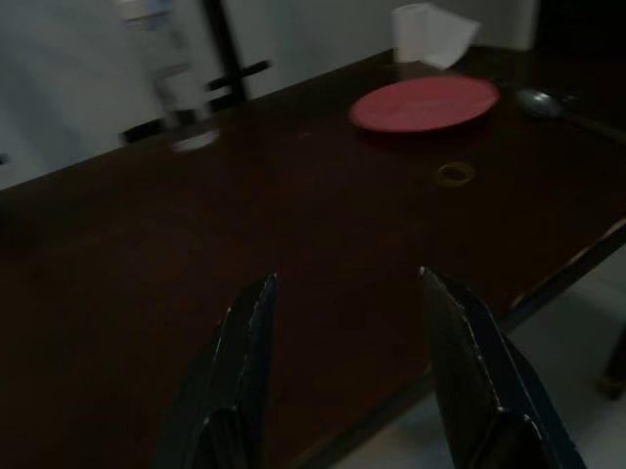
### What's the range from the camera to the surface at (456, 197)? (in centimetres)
around 39.4 cm

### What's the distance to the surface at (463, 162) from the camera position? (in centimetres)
around 45.1 cm

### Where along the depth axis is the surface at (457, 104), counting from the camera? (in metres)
around 0.594 m

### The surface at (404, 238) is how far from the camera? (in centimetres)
around 35.5 cm

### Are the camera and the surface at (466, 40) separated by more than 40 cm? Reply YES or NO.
YES

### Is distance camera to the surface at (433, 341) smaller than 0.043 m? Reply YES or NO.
NO

